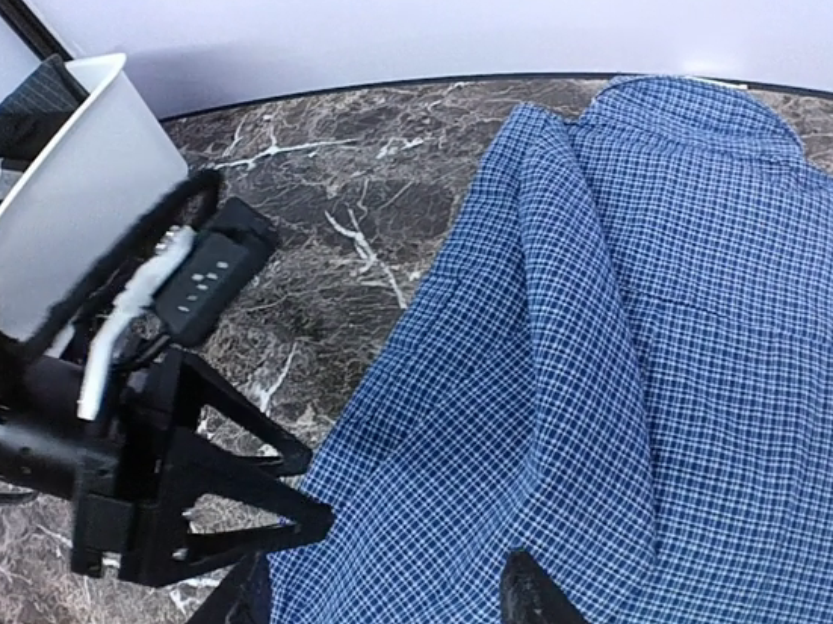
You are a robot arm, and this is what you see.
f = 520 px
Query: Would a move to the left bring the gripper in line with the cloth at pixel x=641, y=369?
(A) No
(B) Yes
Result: (A)
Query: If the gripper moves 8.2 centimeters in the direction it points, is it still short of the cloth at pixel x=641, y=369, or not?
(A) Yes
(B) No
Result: (A)
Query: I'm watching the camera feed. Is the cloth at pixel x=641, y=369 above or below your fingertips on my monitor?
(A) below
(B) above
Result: (B)
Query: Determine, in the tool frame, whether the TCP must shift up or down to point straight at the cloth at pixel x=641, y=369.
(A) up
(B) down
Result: (B)
